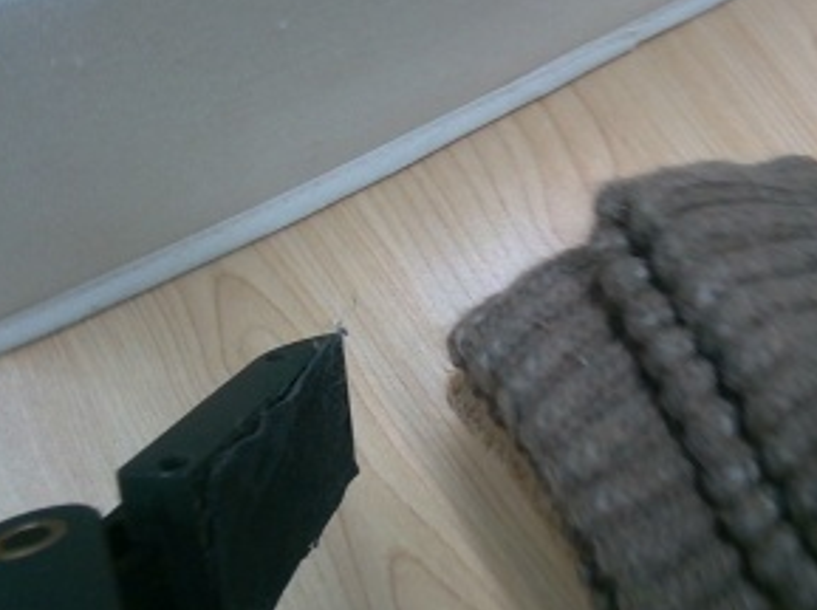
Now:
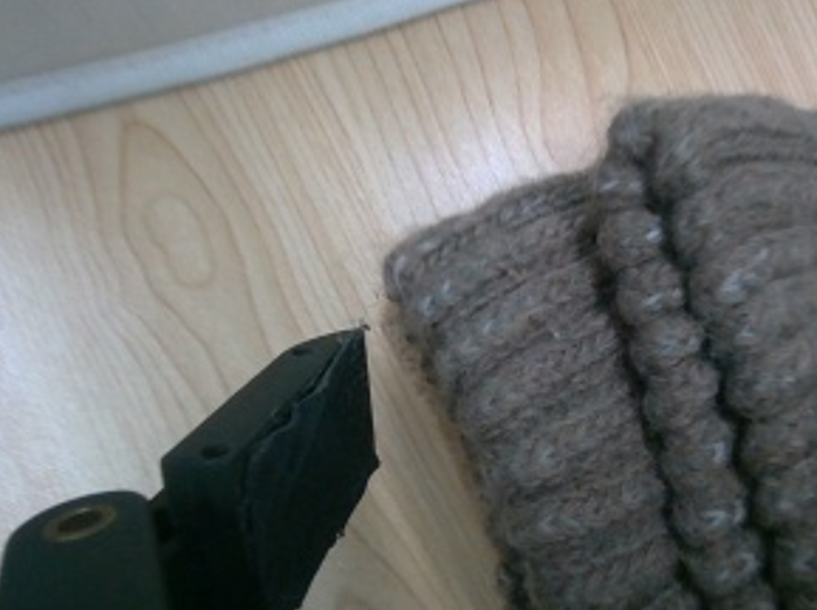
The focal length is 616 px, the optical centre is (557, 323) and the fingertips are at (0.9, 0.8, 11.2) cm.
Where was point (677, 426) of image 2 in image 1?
[689, 410]
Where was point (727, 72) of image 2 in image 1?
[695, 144]
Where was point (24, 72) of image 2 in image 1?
[142, 252]
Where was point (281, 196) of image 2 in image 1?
[345, 313]
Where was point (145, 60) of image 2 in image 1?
[228, 225]
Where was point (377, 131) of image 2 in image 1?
[415, 246]
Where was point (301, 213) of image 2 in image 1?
[363, 323]
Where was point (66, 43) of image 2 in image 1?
[173, 224]
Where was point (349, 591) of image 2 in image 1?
out of view
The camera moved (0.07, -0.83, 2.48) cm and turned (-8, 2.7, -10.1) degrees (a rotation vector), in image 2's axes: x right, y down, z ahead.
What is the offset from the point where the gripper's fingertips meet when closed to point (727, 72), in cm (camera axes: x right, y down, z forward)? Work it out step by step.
Match in image 1: (695, 144)
Lens distortion: small, but the point shifts too little to triangulate reliably
Depth by eye ~ 18.1 cm
Right of the camera ~ 5.1 cm
Down from the camera ~ -7.5 cm
From the fingertips = (right, down, depth) - fingertips = (5.1, -7.5, 18.1) - (0.9, 0.8, 11.2) = (4.2, -8.3, 6.9) cm
Would the fingertips close on that exact spot? no
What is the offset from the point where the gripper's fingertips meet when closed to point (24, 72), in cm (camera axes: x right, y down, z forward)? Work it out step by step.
Match in image 1: (142, 252)
Lens distortion: small
With the camera's turn undone = (142, 252) rotated by (8, -2.7, 10.1) degrees = (111, 79)
Disparity in x = 111 - 24 = 87 px
Pixels from centre = 111 - 557 = -446 px
Depth = (focal length * move right - pixels from centre * move ahead) / disparity = (616 * 0.07 - (-446) * 2.48) / 87 = (43.12 - (-1106.08)) / 87 = 1149.2 / 87 = 13.2 cm
Right of the camera = (x - centre x) * depth / focal length = (24 - 557) * 13.2 / 616 = -11.4 cm
Down from the camera = (y - centre y) * depth / focal length = (72 - 323) * 13.2 / 616 = -5.4 cm
From the fingertips = (right, down, depth) - fingertips = (-11.4, -5.4, 13.2) - (0.9, 0.8, 11.2) = (-12.3, -6.2, 2.0) cm
Would the fingertips close on that exact spot? no
